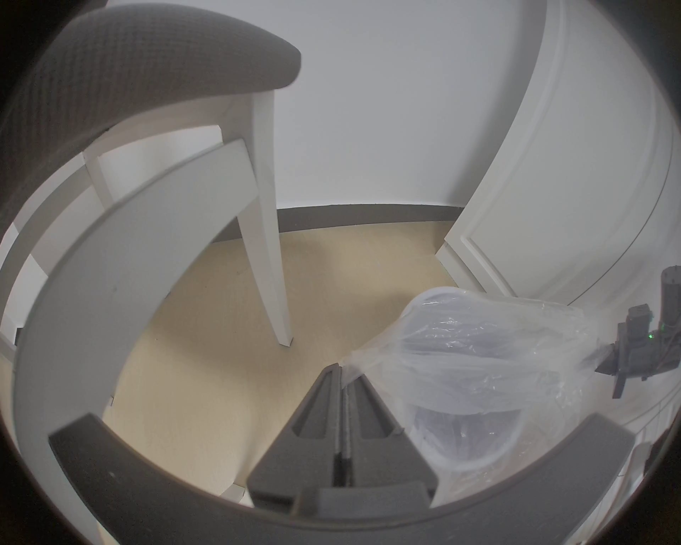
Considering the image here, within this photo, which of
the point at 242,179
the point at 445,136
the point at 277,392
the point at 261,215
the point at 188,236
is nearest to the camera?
the point at 188,236

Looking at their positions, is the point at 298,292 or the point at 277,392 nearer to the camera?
the point at 277,392

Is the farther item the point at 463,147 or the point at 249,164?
the point at 463,147

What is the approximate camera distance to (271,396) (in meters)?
0.306

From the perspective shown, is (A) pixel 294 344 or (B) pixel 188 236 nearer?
(B) pixel 188 236

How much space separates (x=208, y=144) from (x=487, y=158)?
101.7 centimetres

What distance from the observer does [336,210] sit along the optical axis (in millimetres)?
602

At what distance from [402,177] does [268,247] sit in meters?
0.596

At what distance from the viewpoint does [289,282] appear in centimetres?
48.0

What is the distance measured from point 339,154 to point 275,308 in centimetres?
44.2

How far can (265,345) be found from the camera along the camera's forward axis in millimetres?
369

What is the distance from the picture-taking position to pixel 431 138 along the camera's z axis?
47.6cm

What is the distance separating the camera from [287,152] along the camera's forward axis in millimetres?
404

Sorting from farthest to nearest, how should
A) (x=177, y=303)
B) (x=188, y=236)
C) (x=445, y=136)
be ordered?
1. (x=445, y=136)
2. (x=177, y=303)
3. (x=188, y=236)

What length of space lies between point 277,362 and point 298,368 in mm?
46

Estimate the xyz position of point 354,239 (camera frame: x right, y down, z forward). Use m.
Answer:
(0.049, -0.119, 0.633)

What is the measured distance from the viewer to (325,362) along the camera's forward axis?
0.370m

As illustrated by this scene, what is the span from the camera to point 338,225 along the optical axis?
658 mm

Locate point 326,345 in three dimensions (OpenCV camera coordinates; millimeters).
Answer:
(-32, 161, 395)

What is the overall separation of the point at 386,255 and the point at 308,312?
1.085 ft

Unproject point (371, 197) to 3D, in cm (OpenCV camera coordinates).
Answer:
(10.8, -26.7, 61.1)

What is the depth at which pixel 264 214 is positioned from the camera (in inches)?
5.14

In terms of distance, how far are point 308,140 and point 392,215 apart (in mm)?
436
